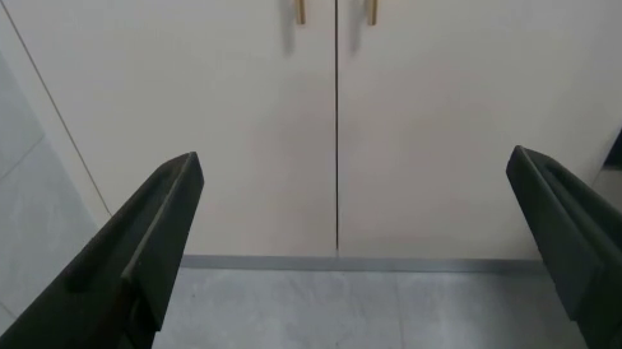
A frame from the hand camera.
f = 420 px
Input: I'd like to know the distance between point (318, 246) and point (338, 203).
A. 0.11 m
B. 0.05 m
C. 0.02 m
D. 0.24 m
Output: A
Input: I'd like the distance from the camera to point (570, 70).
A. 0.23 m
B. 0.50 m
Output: B
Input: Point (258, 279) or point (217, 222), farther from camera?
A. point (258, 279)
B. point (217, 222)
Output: A
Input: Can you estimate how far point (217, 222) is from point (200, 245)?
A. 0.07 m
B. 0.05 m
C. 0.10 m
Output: A
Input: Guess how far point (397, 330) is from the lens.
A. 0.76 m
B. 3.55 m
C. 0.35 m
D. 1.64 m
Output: A
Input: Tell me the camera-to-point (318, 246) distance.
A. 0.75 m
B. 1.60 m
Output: A
